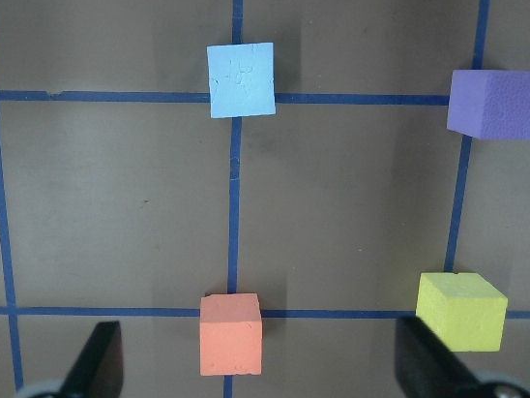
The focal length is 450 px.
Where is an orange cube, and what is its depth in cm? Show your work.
Location: (231, 333)
Opposite edges: (199, 334), (262, 334)
Apparent size = 262 - 199 = 63 px
Actual size ≈ 6.1 cm
Distance from the camera = focal length · actual size / apparent size = 450 · 6.1 / 63 = 43.6 cm
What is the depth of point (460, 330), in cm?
43.7
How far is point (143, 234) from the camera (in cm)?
47.9
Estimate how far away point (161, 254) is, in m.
0.48
